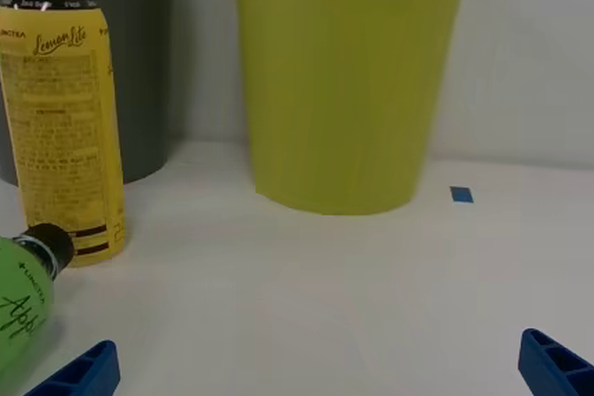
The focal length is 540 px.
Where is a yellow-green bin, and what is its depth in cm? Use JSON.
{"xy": [343, 47], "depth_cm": 39.2}
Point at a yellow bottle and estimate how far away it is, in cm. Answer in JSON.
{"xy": [53, 57], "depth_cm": 30.4}
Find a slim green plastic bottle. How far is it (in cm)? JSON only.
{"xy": [21, 278], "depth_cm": 25.4}
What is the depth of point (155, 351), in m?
0.29
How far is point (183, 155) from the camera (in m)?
0.57
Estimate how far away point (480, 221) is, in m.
0.46
